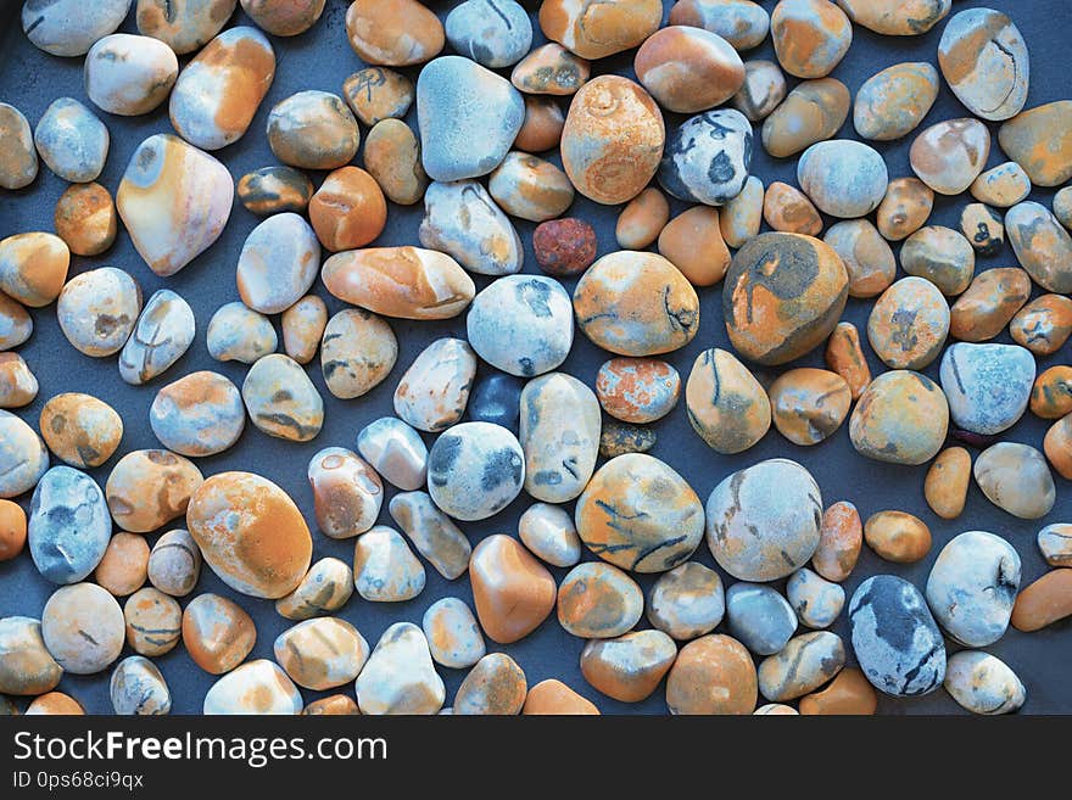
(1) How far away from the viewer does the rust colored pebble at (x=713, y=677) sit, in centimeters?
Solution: 50.7 centimeters
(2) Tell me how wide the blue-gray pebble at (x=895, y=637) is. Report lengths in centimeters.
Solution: 2.8 centimeters
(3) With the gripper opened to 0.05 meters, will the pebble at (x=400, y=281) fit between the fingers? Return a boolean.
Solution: True
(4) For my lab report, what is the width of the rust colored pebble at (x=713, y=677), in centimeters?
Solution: 3.0 centimeters
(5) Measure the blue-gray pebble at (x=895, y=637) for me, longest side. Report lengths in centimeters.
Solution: 4.2 centimeters
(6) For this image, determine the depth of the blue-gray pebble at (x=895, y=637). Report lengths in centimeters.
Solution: 50.4 centimeters
